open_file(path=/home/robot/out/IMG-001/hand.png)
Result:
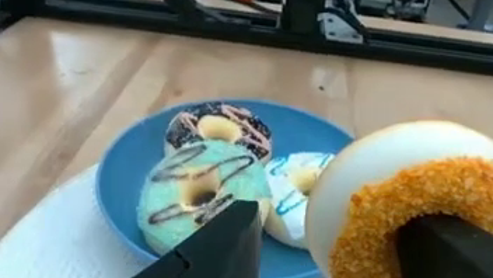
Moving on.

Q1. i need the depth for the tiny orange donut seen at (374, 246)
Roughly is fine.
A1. 9 cm

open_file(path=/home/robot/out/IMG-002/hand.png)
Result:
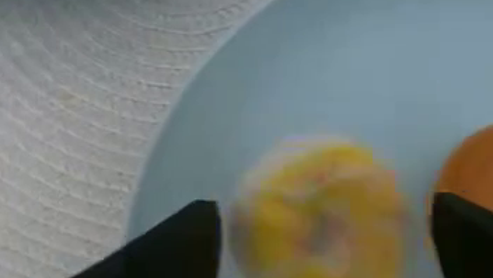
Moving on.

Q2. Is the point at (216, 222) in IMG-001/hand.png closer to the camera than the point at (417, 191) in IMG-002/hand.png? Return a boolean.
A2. true

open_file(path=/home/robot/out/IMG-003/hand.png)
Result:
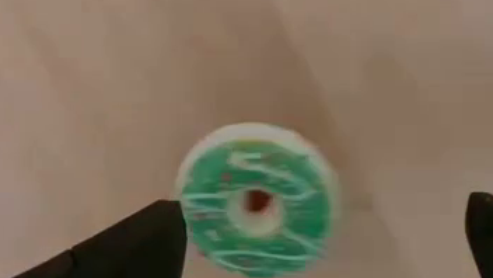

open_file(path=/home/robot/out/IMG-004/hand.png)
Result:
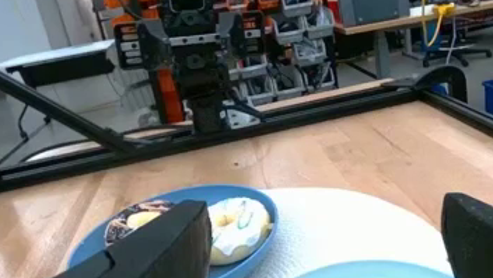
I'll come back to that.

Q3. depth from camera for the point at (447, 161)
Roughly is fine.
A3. 52 cm

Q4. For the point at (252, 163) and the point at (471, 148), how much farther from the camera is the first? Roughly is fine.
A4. 10 cm

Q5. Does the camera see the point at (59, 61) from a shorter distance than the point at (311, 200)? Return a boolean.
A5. false

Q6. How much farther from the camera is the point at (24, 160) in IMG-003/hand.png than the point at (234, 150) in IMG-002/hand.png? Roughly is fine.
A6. 5 cm

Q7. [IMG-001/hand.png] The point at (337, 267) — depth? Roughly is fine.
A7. 9 cm

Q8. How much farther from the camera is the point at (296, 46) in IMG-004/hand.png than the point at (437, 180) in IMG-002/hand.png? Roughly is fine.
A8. 207 cm

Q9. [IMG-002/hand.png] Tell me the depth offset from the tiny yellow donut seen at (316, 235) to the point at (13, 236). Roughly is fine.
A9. 2 cm

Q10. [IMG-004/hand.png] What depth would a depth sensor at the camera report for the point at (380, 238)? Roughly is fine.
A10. 41 cm

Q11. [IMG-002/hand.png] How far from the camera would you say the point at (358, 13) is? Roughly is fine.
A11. 13 cm

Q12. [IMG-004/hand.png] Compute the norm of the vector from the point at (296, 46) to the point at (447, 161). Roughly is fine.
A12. 173 cm

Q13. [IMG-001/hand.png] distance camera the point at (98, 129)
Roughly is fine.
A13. 41 cm

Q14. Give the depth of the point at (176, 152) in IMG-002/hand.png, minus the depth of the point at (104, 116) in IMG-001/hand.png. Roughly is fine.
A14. -29 cm

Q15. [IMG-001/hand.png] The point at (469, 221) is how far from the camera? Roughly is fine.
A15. 9 cm

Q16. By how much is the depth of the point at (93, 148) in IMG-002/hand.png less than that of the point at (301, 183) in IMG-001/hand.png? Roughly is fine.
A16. 16 cm

